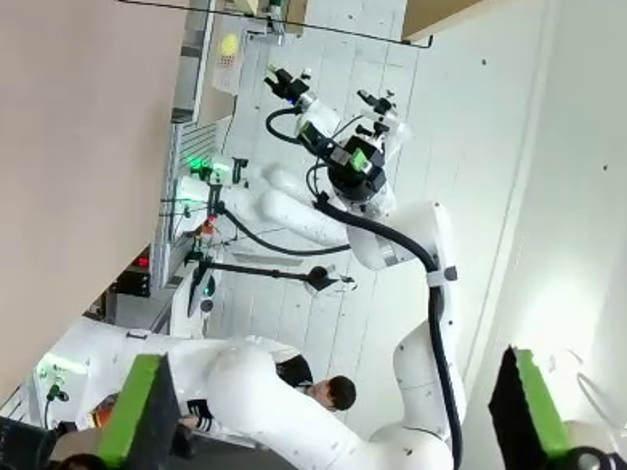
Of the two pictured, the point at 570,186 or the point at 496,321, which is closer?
the point at 570,186

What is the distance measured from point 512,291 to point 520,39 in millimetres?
1764

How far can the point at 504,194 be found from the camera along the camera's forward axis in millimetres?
3932

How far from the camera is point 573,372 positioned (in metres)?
2.738

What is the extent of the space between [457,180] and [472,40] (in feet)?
3.253

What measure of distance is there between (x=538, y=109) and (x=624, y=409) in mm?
2263

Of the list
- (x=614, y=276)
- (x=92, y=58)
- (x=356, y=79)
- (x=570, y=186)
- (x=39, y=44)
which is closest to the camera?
(x=39, y=44)

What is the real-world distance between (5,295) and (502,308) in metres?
3.731

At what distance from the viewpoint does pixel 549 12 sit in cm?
371.4

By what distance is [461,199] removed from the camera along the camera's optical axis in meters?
3.948

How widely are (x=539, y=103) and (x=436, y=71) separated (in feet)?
2.500

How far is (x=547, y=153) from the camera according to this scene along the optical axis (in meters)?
3.576

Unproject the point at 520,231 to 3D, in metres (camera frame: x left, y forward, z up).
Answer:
(-1.402, 3.756, 0.016)

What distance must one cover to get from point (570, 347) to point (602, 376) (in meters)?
0.371

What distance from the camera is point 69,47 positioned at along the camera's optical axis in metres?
0.528

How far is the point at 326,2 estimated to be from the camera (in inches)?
147.97

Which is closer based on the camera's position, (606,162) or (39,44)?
(39,44)

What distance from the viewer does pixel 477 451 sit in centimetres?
371.3

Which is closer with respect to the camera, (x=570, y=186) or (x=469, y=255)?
(x=570, y=186)

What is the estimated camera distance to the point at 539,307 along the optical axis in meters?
3.266

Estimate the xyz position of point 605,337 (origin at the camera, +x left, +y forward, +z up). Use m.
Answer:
(-1.377, 2.475, -0.492)

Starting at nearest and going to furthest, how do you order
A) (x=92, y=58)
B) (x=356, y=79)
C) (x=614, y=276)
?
1. (x=92, y=58)
2. (x=614, y=276)
3. (x=356, y=79)

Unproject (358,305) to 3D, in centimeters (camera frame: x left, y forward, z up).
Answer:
(-31.8, 406.7, -50.1)
